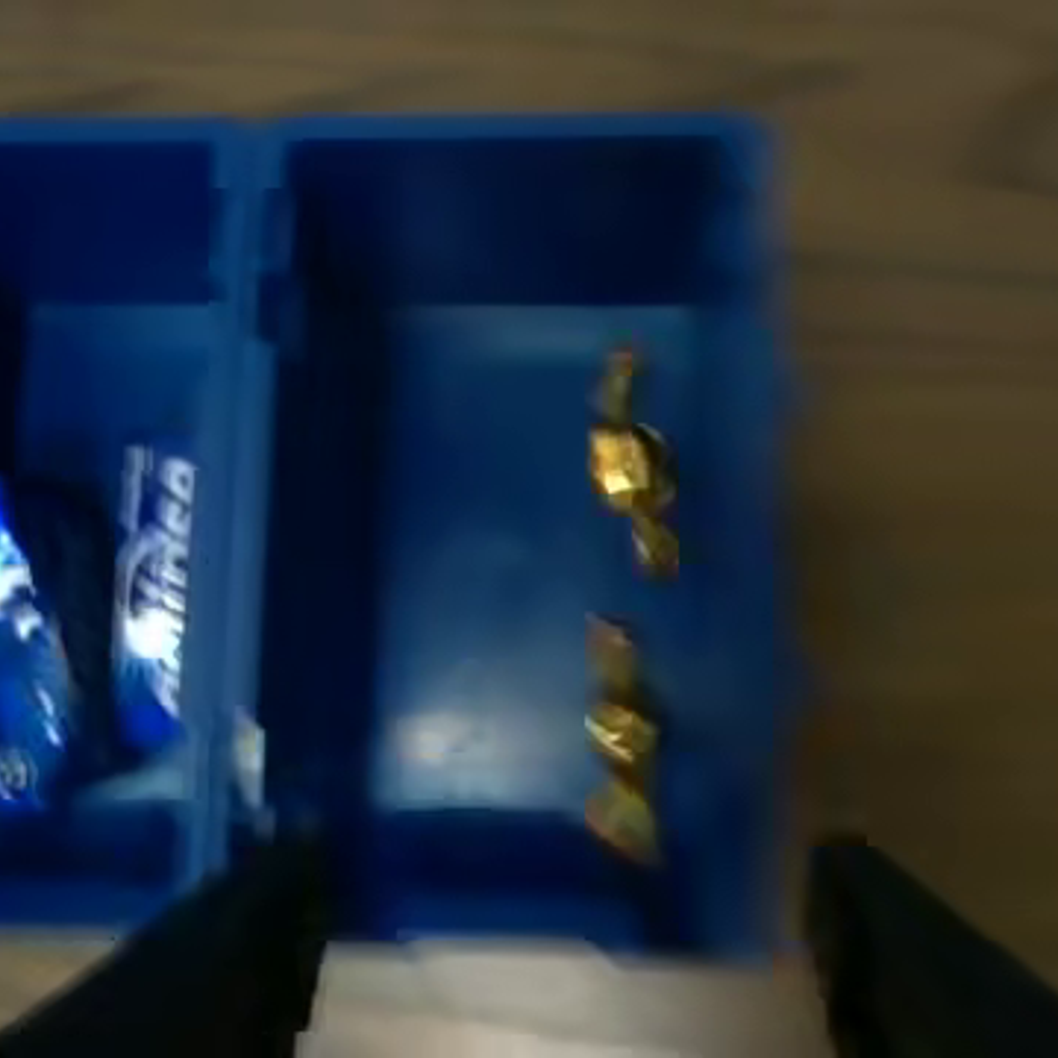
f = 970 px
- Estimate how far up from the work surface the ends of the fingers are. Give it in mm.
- about 153 mm
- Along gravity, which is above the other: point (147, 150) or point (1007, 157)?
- point (147, 150)
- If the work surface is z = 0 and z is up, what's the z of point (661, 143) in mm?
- about 76 mm
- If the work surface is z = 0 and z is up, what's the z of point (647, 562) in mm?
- about 0 mm
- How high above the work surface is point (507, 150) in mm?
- about 74 mm
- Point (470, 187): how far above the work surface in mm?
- about 61 mm
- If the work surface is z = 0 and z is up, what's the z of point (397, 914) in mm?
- about 28 mm
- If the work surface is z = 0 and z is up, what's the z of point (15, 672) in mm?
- about 38 mm
